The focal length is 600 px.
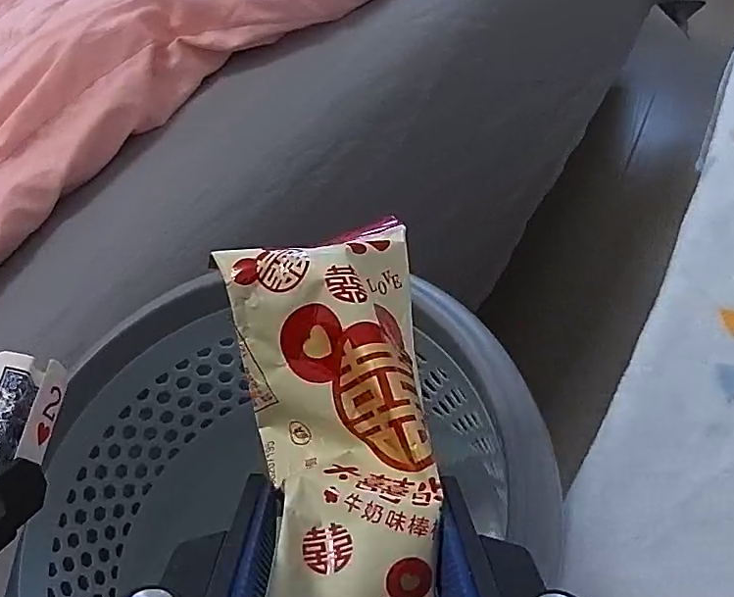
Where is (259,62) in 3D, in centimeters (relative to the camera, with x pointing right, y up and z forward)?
(-8.1, 18.1, 43.1)

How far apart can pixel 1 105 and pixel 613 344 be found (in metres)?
0.73

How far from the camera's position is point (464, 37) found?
471 millimetres

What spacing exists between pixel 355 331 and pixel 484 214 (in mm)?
440

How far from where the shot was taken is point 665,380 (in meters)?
0.21

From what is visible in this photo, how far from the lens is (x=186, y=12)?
0.40m

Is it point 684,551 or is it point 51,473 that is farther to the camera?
point 51,473

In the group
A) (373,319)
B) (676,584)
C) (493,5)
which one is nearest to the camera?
(373,319)

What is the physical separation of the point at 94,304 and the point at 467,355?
223 mm

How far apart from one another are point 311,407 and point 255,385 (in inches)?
0.54

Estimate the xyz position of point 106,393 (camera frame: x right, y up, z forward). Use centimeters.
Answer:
(-14.3, -5.1, 30.5)

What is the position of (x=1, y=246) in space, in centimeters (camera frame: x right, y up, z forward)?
(-24.0, 3.8, 34.4)

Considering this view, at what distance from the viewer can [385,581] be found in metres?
0.10

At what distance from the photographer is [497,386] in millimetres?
207

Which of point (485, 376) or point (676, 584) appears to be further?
point (485, 376)

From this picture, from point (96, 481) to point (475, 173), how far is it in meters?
0.39

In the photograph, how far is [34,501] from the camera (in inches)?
6.17

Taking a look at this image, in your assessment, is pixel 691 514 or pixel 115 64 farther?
pixel 115 64

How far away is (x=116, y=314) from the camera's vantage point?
0.32 metres

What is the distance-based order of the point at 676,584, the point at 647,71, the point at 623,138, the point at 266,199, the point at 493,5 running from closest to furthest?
the point at 676,584 < the point at 266,199 < the point at 493,5 < the point at 623,138 < the point at 647,71

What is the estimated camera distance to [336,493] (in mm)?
109

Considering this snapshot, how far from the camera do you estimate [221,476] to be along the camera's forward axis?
0.37 metres

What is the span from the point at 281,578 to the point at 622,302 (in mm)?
768
